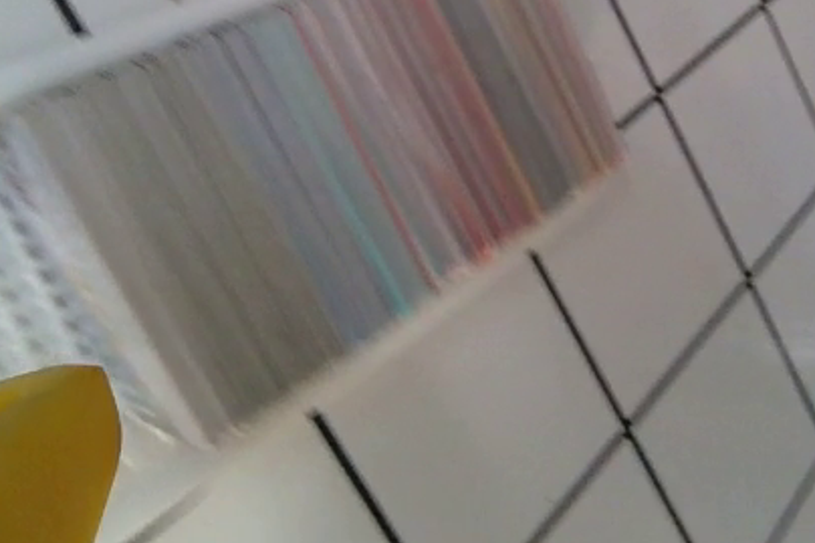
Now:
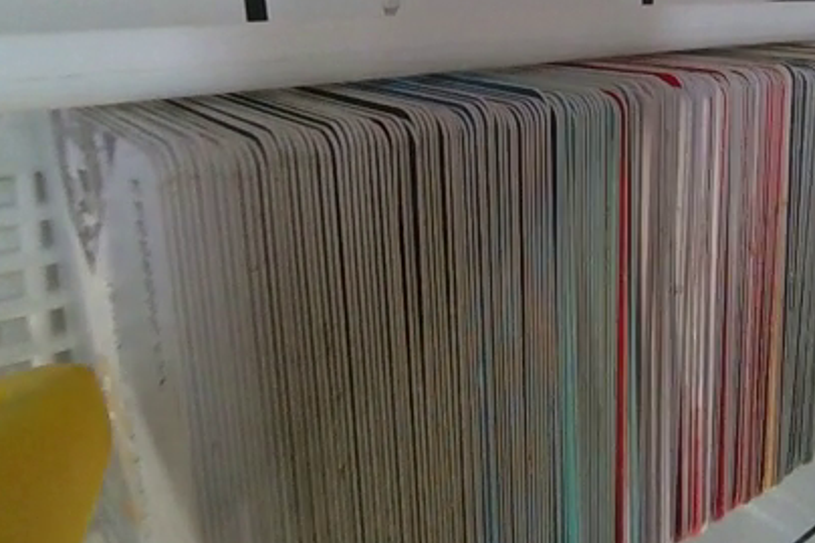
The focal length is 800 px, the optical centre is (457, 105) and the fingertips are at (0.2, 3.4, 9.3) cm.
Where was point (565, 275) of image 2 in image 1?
[294, 111]
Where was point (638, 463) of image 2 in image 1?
[410, 213]
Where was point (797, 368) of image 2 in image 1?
[522, 131]
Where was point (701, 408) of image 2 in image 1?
[445, 170]
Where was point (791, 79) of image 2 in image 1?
out of view
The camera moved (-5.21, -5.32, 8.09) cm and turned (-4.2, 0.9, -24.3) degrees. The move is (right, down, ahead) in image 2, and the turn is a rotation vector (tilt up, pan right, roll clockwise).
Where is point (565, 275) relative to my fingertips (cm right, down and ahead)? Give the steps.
In image 1: (294, 111)
Lens distortion: small
With the camera's turn undone = (294, 111) rotated by (4.2, -0.9, 24.3) degrees = (305, -17)
Disparity in y = -17 - 275 = -292 px
Pixels from centre = -17 - 105 = -122 px
Depth = (focal length * move down - pixels from centre * move ahead) / disparity = (800 * (-5.32) - (-122) * 8.09) / (-292) = (-4256 - (-986.98)) / (-292) = -3269.02 / (-292) = 11.2 cm
Right of the camera = (x - centre x) * depth / focal length = (565 - 457) * 11.2 / 800 = 1.5 cm
Down from the camera = (y - centre y) * depth / focal length = (275 - 105) * 11.2 / 800 = 2.4 cm
From the fingertips = (right, down, depth) - fingertips = (1.5, 2.4, 11.2) - (0.2, 3.4, 9.3) = (1.3, -1.0, 1.9) cm
Between the fingers? no
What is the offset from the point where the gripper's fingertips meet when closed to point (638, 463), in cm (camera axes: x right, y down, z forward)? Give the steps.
In image 1: (410, 213)
Lens distortion: small
With the camera's turn undone = (410, 213) rotated by (4.2, -0.9, 24.3) degrees = (370, 124)
Disparity in y = 124 - 463 = -339 px
Pixels from centre = 124 - 105 = 19 px
Depth = (focal length * move down - pixels from centre * move ahead) / disparity = (800 * (-5.32) - 19 * 8.09) / (-339) = (-4256 - 153.71) / (-339) = -4409.71 / (-339) = 13.0 cm
Right of the camera = (x - centre x) * depth / focal length = (638 - 457) * 13.0 / 800 = 2.9 cm
Down from the camera = (y - centre y) * depth / focal length = (463 - 105) * 13.0 / 800 = 5.8 cm
From the fingertips = (right, down, depth) - fingertips = (2.9, 5.8, 13.0) - (0.2, 3.4, 9.3) = (2.7, 2.4, 3.7) cm
Between the fingers? no
